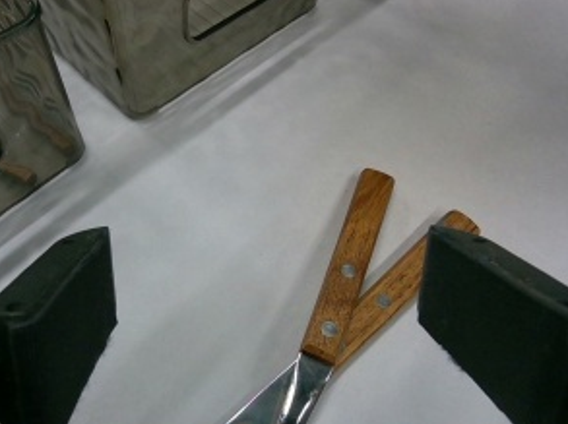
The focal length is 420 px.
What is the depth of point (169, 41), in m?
0.190
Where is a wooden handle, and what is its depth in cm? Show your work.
Position in the image: (336, 302)
Opposite edges: (332, 260), (365, 271)
Span in pixels = √((365 - 332)² + (271 - 260)²) = 35 px
Actual span ≈ 1.4 cm
Distance = focal length · actual span / span in pixels = 420 · 1.4 / 35 = 16.8 cm
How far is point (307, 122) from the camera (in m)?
0.225
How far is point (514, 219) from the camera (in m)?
0.204
